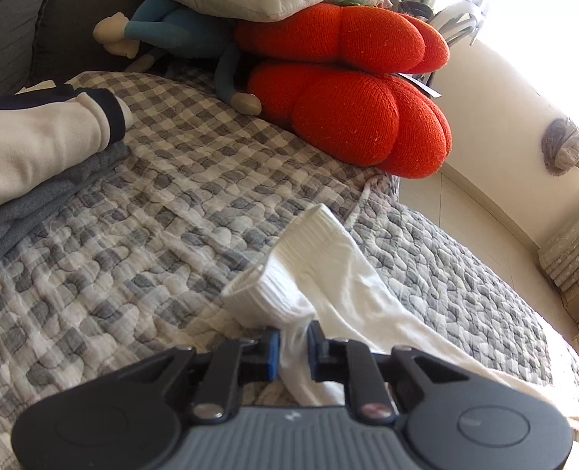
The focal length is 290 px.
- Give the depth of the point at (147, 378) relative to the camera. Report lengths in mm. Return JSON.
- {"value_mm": 75}
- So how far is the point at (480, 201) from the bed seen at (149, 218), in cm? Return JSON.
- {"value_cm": 232.0}
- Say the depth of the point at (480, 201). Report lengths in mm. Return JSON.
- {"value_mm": 1877}
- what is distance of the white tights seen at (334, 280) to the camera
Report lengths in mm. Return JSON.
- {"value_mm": 186}
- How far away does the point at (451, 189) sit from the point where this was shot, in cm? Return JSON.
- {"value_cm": 178.0}
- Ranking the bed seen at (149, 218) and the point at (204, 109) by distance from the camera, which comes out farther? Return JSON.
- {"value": "point at (204, 109)"}
